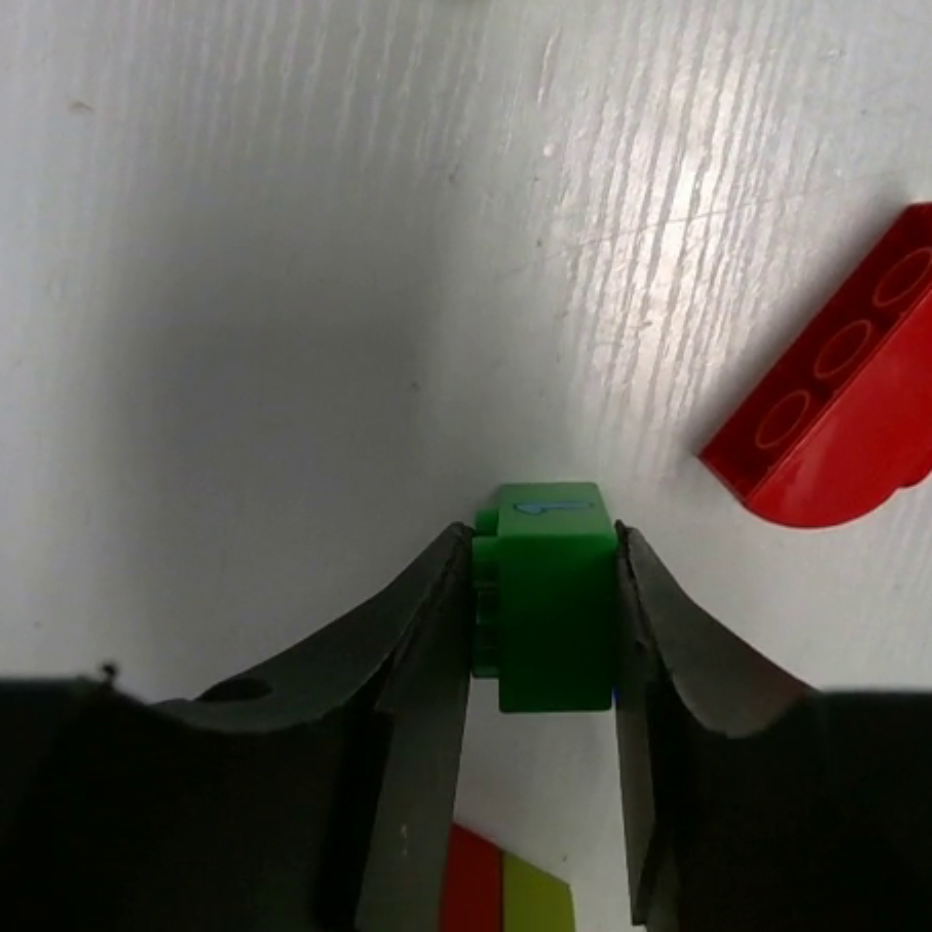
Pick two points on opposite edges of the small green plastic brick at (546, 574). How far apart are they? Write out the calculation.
Physical size ≈ 4.2 cm
Opposite edges: (546, 483), (546, 713)
Size in pixels = 713 − 483 = 230 px
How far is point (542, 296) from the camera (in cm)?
15.0
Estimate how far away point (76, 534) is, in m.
0.152
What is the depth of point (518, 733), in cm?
17.2
